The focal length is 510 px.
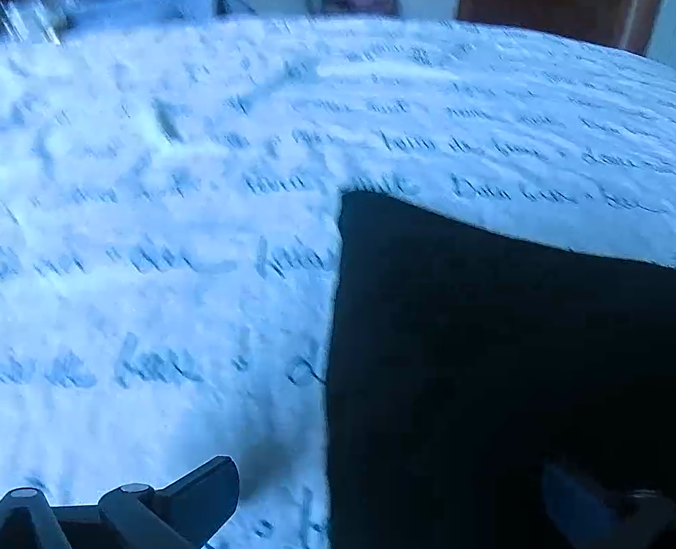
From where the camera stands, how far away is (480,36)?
1.963 feet

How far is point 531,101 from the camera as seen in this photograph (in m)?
0.430

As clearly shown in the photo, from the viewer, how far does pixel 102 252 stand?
0.798ft

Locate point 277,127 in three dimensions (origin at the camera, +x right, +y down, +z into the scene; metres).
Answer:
(-0.044, -0.105, 0.355)

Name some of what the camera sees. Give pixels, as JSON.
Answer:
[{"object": "folded black fabric pants", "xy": [569, 378]}]

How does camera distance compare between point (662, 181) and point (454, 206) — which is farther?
point (662, 181)

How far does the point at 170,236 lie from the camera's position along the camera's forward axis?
0.830ft

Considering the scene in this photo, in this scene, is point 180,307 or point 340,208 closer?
point 180,307

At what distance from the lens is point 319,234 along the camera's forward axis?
255 mm

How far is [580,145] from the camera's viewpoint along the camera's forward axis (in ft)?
1.186

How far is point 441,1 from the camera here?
213.3 cm

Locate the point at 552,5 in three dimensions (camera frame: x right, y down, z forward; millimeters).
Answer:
(929, -1279, 1982)

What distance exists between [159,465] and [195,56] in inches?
18.59

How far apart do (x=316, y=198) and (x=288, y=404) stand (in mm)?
134

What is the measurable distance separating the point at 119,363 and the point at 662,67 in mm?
828

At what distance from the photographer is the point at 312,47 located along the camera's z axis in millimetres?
522

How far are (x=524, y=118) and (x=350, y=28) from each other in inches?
11.77

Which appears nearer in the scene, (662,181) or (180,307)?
(180,307)
